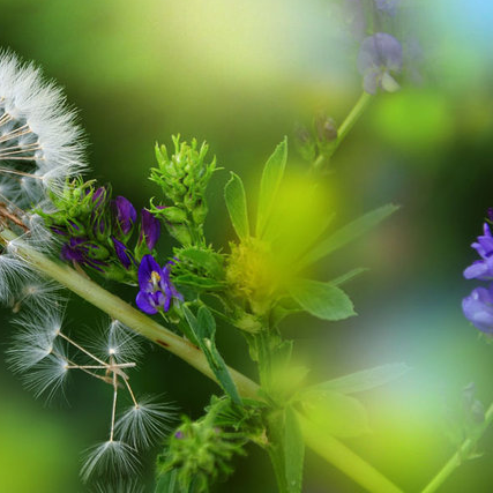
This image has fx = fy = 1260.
[request] The purple flower cluster at <114, 243> — depth (millimeters)? Reply in plain English.
[reply] The distance between the lens and the purple flower cluster at <114, 243> is 234 millimetres.
[request] How wide is the purple flower cluster at <114, 243> where the fingers would close on it (millimeters)? Reply in plain English.
[reply] The real-world width of the purple flower cluster at <114, 243> is close to 17 millimetres.
[request] how wide would u say the purple flower at <380, 62> is
Measure in millimeters. Reply in plain English.
[reply] The estimated width of the purple flower at <380, 62> is 8 millimetres.
[request] Guess how far the purple flower at <380, 62> is from the lens. Measure in millimeters. Reply in plain English.
[reply] The distance between the lens and the purple flower at <380, 62> is 244 millimetres.
[request] Please compute the straight-line distance between the purple flower at <380, 62> and the green leaf at <270, 185>. Measure in millimeters. Reply in plain English.
[reply] From the purple flower at <380, 62> to the green leaf at <270, 185> it is 41 millimetres.
[request] How long does the purple flower cluster at <114, 243> measure from end to end (millimeters)? Reply in plain English.
[reply] At its longest, the purple flower cluster at <114, 243> measures roughly 29 millimetres.
